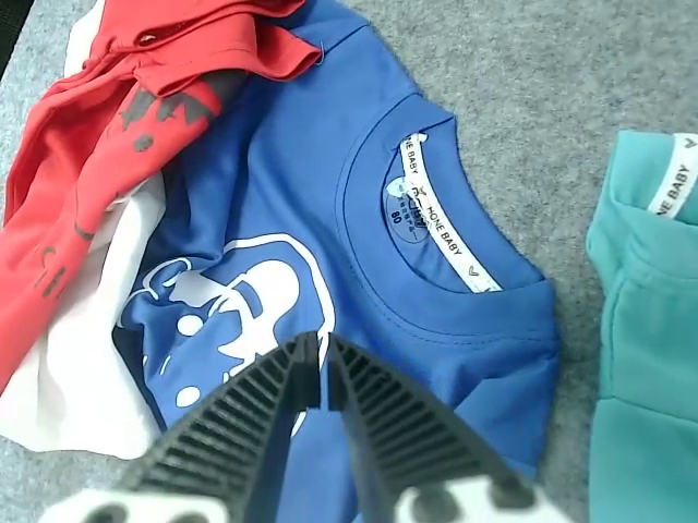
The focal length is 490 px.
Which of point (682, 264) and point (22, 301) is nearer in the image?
point (682, 264)

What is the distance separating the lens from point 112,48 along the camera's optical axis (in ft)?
0.84

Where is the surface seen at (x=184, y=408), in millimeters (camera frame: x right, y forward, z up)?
(-71, 216, -64)

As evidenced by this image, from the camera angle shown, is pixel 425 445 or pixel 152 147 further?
pixel 152 147

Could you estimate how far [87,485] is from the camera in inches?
10.06

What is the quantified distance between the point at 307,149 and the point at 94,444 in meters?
0.18

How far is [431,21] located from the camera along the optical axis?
26.7cm

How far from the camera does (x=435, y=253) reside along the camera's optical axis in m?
0.23

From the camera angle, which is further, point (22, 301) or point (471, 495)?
point (22, 301)

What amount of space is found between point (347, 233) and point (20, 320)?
0.16 m

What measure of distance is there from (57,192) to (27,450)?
14.5 cm

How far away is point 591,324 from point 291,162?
165 mm

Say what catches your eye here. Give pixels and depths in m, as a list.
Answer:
- white shirt (65,371): 0.242 m
- blue shirt (326,196): 0.255 m
- crumpled red shirt (110,131): 0.250 m

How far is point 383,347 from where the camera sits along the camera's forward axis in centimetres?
21.8

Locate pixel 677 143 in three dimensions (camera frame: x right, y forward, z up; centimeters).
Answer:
(11.9, 17.7, 4.3)

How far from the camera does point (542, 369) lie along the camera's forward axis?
0.641ft

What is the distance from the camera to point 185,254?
10.04 inches

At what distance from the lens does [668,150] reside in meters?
0.18
